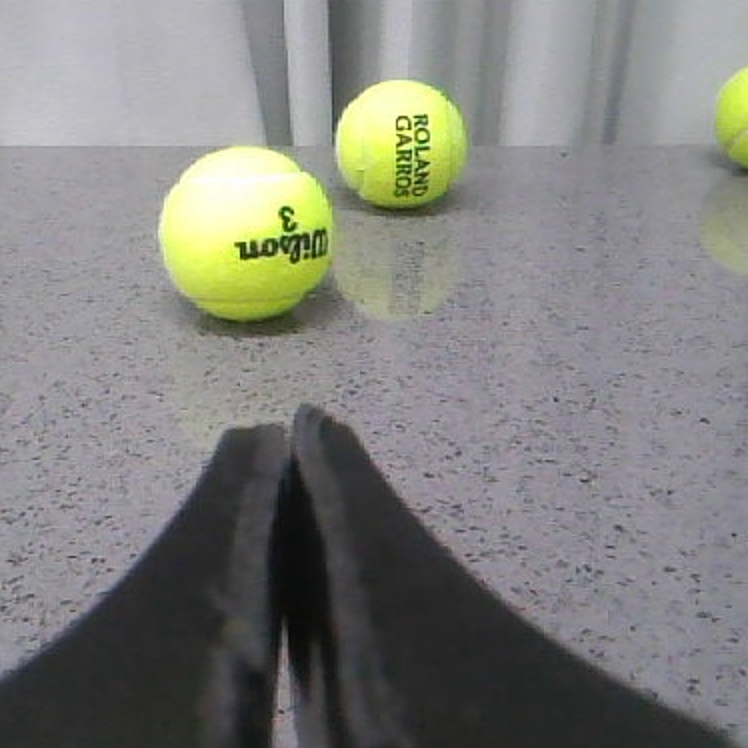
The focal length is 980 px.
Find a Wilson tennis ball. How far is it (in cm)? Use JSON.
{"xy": [247, 233], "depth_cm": 35.5}
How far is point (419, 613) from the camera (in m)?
0.076
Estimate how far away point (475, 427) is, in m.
0.315
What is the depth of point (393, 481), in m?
0.286
